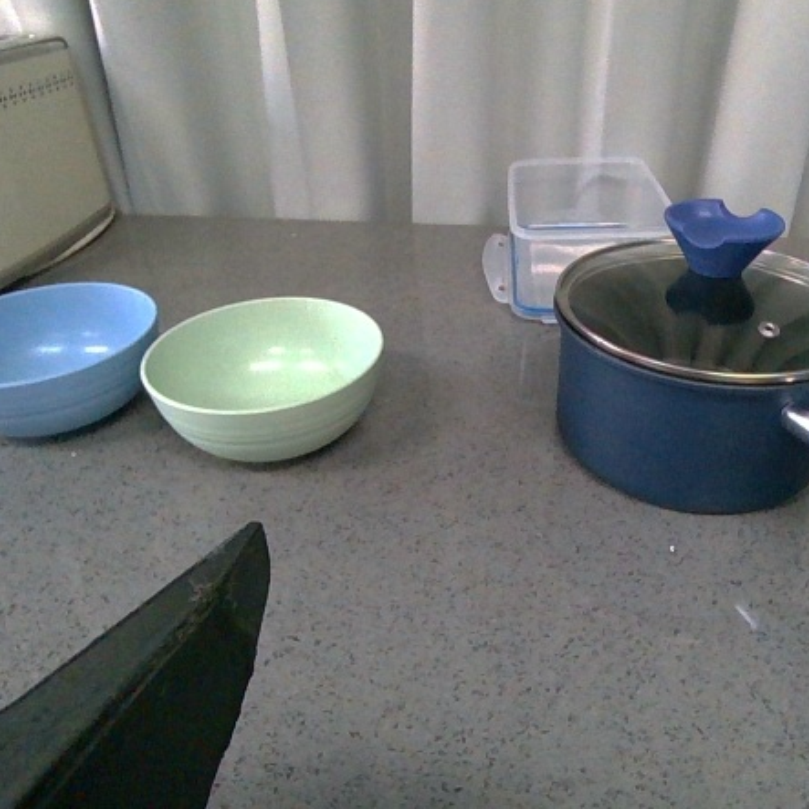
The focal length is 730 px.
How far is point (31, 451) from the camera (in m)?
0.429
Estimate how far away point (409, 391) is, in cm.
48.8
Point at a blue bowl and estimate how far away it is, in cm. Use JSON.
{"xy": [33, 362], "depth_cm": 48.1}
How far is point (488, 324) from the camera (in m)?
0.574
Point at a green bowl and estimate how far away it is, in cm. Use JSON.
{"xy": [262, 380], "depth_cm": 47.2}
